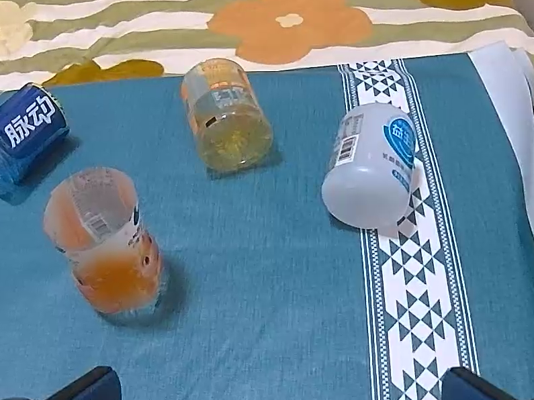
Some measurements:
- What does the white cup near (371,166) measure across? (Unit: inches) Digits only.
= 2.3
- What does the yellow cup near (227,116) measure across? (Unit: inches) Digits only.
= 2.1
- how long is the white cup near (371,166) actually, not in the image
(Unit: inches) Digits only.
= 3.6
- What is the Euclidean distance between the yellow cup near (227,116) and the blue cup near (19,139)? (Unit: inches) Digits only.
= 7.0
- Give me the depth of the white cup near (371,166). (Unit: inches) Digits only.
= 12.3
